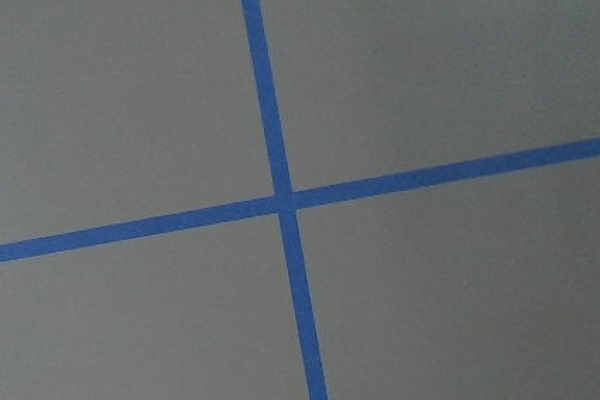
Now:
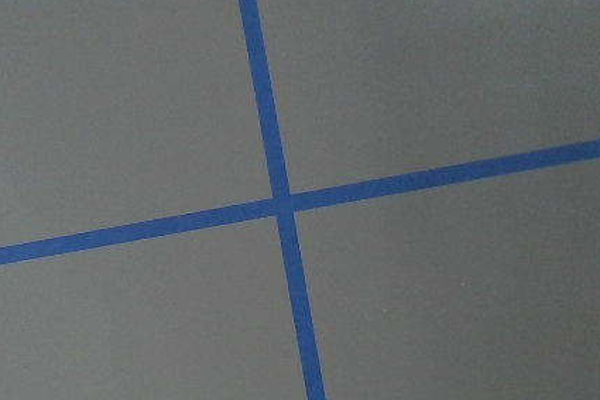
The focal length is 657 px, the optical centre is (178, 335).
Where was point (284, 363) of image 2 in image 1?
[285, 361]
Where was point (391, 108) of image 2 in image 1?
[393, 106]
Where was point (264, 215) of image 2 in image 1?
[266, 213]
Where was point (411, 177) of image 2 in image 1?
[413, 175]
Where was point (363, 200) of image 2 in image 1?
[365, 197]
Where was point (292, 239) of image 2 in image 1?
[294, 237]
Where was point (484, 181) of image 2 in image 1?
[486, 179]
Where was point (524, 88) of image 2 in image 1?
[525, 86]
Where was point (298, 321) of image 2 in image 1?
[300, 319]
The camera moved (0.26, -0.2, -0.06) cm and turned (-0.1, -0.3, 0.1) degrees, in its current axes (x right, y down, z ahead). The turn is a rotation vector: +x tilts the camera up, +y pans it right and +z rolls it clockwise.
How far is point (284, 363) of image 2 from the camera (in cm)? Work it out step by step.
Same point in image 1: (285, 361)
Lens distortion: small
Without the rotation = (285, 361) rotated by (0.1, 0.3, -0.1) degrees = (289, 360)
Shift in x = 289 - 284 = 5 px, too small to triangulate
Depth by eye ≈ 37.2 cm
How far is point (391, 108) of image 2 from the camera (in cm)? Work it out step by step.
Same point in image 1: (393, 106)
Lens distortion: small
Without the rotation = (393, 106) rotated by (0.1, 0.3, -0.1) degrees = (397, 104)
Shift in x = 397 - 391 = 6 px, too small to triangulate
Depth by eye ≈ 36.9 cm
